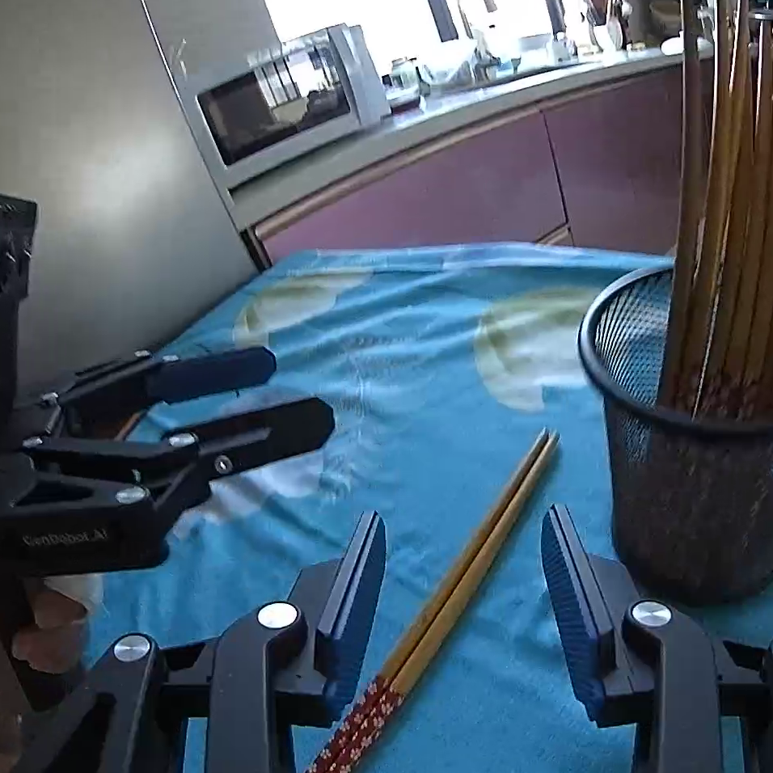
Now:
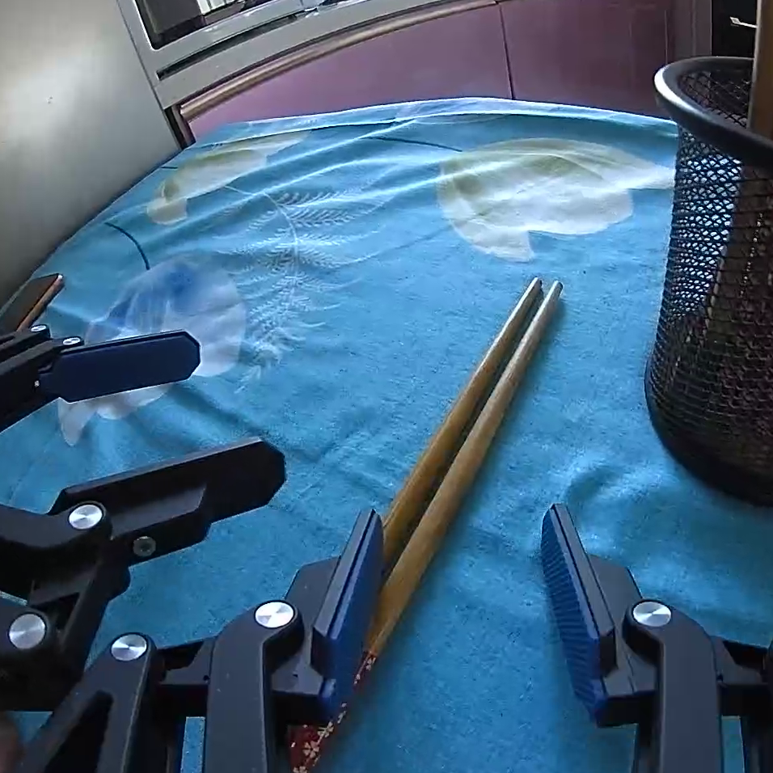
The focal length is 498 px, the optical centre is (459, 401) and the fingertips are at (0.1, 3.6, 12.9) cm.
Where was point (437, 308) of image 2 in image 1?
[467, 453]
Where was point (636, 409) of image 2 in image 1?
[603, 535]
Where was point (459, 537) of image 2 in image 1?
[469, 623]
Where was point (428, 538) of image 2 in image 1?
[445, 621]
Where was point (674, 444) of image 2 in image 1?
[625, 560]
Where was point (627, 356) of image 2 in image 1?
[601, 492]
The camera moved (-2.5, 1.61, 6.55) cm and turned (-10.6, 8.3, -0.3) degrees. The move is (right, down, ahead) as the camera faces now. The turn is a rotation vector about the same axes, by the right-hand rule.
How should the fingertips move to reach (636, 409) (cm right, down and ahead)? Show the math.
In image 1: (603, 535)
Lens distortion: small
Without the rotation = (603, 535) rotated by (10.6, -8.3, 0.3) degrees = (524, 438)
Disparity in x = 524 − 636 = -112 px
Pixels from centre = 524 − 459 = 65 px
Depth = (focal length × move right − pixels from centre × move ahead) ÷ disparity = (498 × (-2.5) − 65 × 6.55) ÷ (-112) = (-1245 − 425.75) ÷ (-112) = -1670.75 ÷ (-112) = 14.9 cm
Right of the camera ≈ 5.5 cm
Down from the camera ≈ 0.3 cm
From the fingertips = (right, down, depth) − fingertips = (5.5, 0.3, 14.9) − (0.1, 3.6, 12.9) = (5.4, -3.3, 2.0) cm
Between the fingers? no
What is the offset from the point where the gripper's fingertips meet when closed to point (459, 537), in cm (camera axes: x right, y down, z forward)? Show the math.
In image 1: (469, 623)
Lens distortion: significant, but it mostly cancels in the depth
Without the rotation = (469, 623) rotated by (10.6, -8.3, 0.3) degrees = (397, 521)
Disparity in x = 397 − 459 = -62 px
Pixels from centre = 397 − 459 = -62 px
Depth = (focal length × move right − pixels from centre × move ahead) ÷ disparity = (498 × (-2.5) − (-62) × 6.55) ÷ (-62) = (-1245 − (-406.1)) ÷ (-62) = -838.9 ÷ (-62) = 13.5 cm
Right of the camera = (x − centre x) × depth ÷ focal length = (459 − 459) × 13.5 ÷ 498 = 0.0 cm
Down from the camera = (y − centre y) × depth ÷ focal length = (537 − 401) × 13.5 ÷ 498 = 3.7 cm
From the fingertips = (right, down, depth) − fingertips = (0.0, 3.7, 13.5) − (0.1, 3.6, 12.9) = (-0.1, 0.1, 0.6) cm
Between the fingers? maybe
